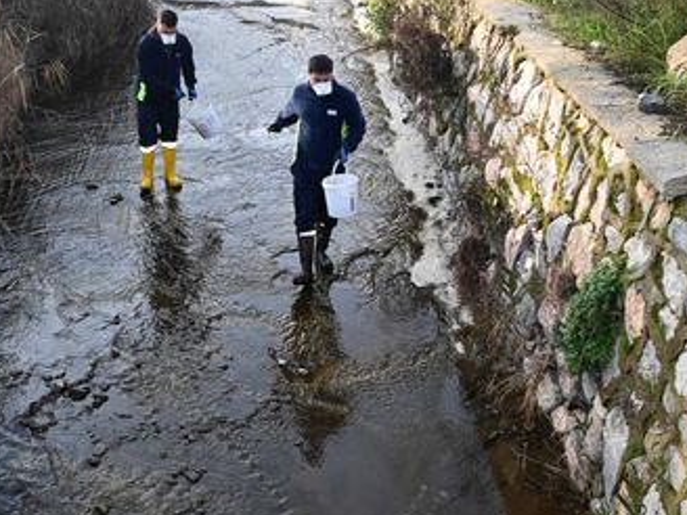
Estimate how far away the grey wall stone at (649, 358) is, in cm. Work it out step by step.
Edge pixels: (654, 342), (642, 378)
Physical size ≈ 16.8 cm
Apparent size = √((654 - 642)² + (378 - 342)²) = 38 px
Focal length ≈ 1000 px
Depth = focal length × physical size / apparent size = 1000 × 16.8 / 38 = 442.1 cm
